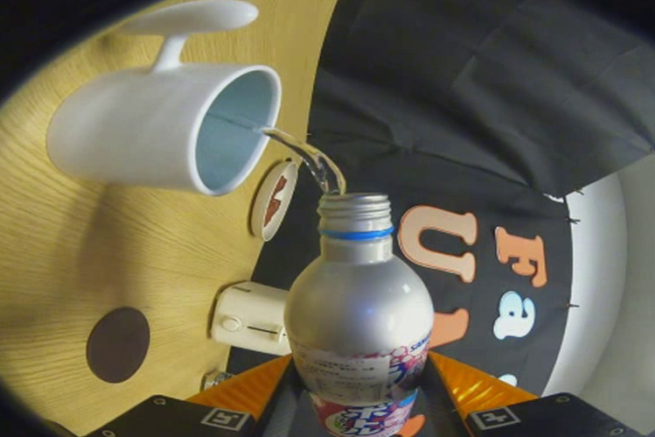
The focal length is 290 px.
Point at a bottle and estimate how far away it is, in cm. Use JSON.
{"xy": [359, 313], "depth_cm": 10.1}
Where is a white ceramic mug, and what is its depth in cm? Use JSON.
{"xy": [157, 127], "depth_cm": 8.4}
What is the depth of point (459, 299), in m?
0.879
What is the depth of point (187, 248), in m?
0.301
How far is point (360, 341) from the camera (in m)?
0.099
